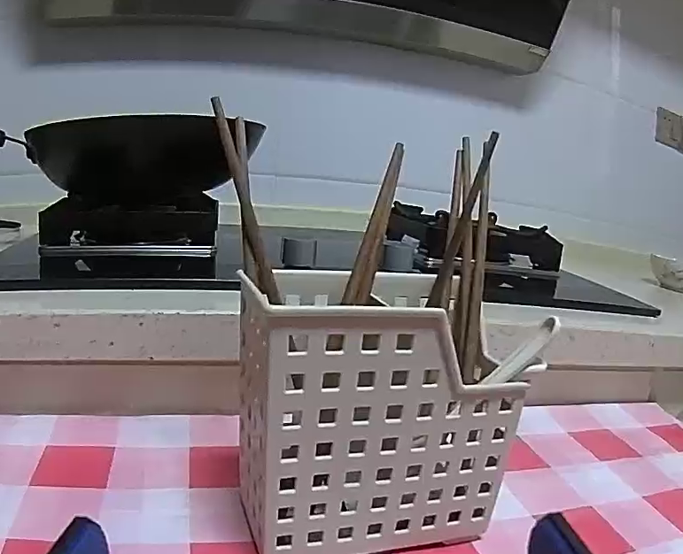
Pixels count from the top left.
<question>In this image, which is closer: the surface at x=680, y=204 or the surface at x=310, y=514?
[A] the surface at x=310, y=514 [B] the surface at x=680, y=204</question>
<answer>[A] the surface at x=310, y=514</answer>
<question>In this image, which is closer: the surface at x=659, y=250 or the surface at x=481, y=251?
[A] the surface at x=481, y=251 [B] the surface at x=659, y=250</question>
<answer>[A] the surface at x=481, y=251</answer>
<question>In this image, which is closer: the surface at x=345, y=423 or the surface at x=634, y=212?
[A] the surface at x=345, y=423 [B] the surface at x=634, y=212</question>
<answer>[A] the surface at x=345, y=423</answer>
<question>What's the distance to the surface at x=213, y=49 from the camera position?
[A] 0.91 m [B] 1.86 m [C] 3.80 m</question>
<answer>[A] 0.91 m</answer>
